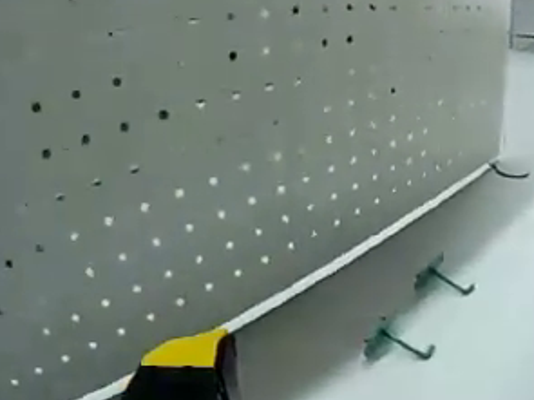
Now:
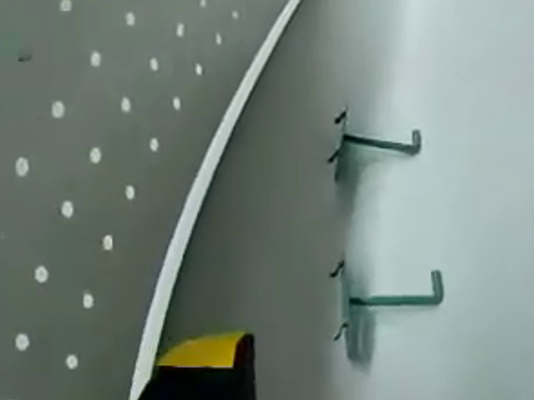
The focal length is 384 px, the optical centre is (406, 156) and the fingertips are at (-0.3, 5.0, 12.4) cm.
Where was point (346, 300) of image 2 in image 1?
[380, 332]
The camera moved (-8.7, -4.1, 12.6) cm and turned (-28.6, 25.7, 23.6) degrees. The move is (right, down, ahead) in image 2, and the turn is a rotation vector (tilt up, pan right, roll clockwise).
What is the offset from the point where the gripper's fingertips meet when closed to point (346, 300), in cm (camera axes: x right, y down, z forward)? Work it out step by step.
Same point in image 1: (380, 332)
Lens distortion: too large to triangulate
Depth ≈ 14.3 cm
Right of the camera ≈ -2.3 cm
Down from the camera ≈ 5.7 cm
Offset = (right, down, depth) - fingertips = (-2.3, 5.7, 14.3) - (-0.3, 5.0, 12.4) = (-2.0, 0.7, 1.9) cm
Between the fingers? no
